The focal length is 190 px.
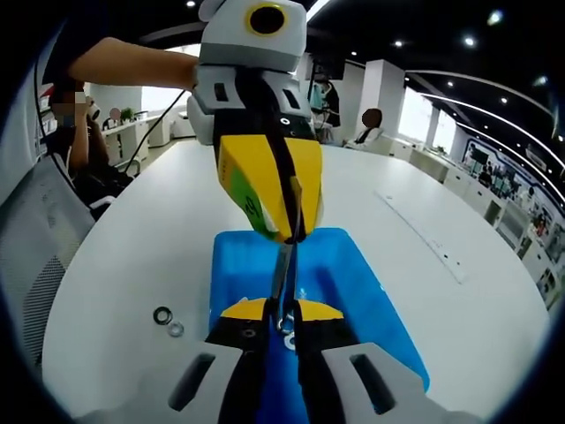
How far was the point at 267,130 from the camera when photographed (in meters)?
0.096

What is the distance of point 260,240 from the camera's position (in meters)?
0.163

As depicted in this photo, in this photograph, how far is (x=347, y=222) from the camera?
0.288 metres

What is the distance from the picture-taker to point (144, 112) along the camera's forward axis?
9.299 feet

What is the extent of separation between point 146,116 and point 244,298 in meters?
4.914

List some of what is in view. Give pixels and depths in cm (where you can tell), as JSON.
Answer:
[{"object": "container", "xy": [353, 291], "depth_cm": 14.9}, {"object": "washer", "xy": [288, 329], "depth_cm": 13.5}, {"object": "tweezers", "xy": [282, 262]}]

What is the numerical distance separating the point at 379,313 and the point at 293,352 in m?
0.073

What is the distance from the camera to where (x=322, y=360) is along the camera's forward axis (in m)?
0.051

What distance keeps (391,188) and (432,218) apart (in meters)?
0.151

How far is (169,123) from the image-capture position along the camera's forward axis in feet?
10.870

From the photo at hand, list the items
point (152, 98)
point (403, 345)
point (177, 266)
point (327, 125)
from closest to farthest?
point (403, 345), point (177, 266), point (327, 125), point (152, 98)

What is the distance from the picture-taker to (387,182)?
1.631 ft

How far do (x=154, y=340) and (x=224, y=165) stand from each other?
0.503ft

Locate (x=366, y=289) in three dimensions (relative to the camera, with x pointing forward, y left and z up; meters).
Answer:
(0.134, -0.067, -0.060)

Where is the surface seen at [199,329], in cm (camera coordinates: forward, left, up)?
(12.4, 7.1, -9.5)

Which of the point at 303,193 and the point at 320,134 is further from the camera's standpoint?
the point at 320,134

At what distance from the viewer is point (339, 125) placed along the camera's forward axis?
231.3cm

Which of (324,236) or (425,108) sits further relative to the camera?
(425,108)
